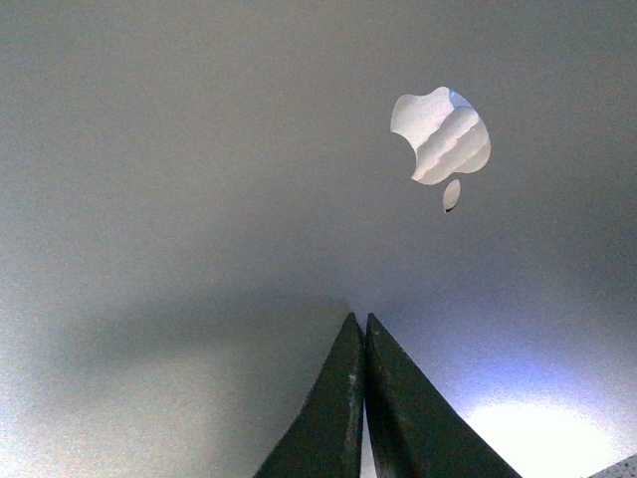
**Distance, the point at (x=17, y=306) to the point at (x=487, y=109) (cm)? Just the number.**
12.8

**For this image, determine the depth of the point at (x=135, y=170). In cm, please. Just the number.**
9.2

**How much is the distance from the point at (x=87, y=257) to the point at (x=557, y=384) (cm)? Just the number.**
12.7

**Of the point at (x=17, y=306) and the point at (x=557, y=384), which one is farther from the camera?**
point at (x=557, y=384)

**I want to know how far the point at (x=422, y=72) is from the camera. In cm, please. Just the number.**
11.0

**How big is the depth gap between the point at (x=487, y=109) and the point at (x=87, y=257) (cm)? Just the number.**
2.5

**distance camera the point at (x=379, y=358)
In cm, please. Just the number.**
8.0

